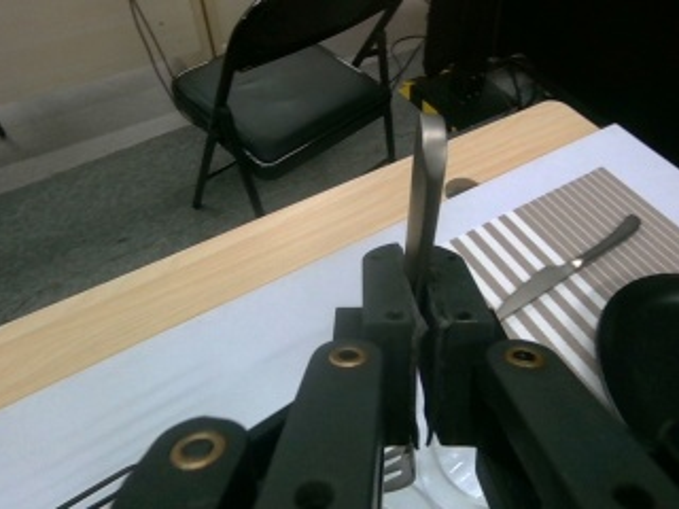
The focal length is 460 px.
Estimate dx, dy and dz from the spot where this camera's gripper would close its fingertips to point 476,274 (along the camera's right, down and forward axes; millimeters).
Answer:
(122, 13, 343)

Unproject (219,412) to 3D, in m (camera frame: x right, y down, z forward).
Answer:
(-0.096, 0.128, 0.378)

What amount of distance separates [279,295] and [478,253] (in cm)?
20.7

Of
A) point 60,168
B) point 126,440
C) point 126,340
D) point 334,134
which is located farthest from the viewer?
point 60,168

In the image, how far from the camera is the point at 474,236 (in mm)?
484

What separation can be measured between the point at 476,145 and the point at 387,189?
0.488 feet

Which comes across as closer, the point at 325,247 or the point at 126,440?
the point at 126,440

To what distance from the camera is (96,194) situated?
1395 mm

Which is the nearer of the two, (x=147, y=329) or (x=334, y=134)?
(x=147, y=329)

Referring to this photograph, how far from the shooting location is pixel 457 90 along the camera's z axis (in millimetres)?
1705

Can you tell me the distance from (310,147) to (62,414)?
2.392ft

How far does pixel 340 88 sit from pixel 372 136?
1.662 ft

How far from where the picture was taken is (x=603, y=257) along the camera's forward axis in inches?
18.44

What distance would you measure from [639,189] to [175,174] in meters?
1.278

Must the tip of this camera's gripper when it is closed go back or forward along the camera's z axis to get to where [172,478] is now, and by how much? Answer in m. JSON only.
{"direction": "back", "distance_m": 0.060}

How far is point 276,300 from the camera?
1.442 feet

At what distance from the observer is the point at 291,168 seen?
98.2 centimetres

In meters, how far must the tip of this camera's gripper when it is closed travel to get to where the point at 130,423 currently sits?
0.342

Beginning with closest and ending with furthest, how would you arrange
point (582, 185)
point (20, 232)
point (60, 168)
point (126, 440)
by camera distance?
point (126, 440) < point (582, 185) < point (20, 232) < point (60, 168)

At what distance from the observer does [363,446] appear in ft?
0.178

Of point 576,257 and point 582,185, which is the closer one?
point 576,257

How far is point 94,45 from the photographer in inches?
50.34

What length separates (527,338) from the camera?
41.4 cm

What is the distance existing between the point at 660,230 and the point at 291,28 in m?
0.619

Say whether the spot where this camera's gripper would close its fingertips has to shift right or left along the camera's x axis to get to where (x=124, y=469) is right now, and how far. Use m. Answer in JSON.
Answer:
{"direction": "left", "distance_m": 0.177}

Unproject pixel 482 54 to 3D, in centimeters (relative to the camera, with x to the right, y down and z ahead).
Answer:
(49.7, -69.5, 156.2)

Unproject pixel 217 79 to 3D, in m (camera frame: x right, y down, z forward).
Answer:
(-0.276, -0.398, 1.060)
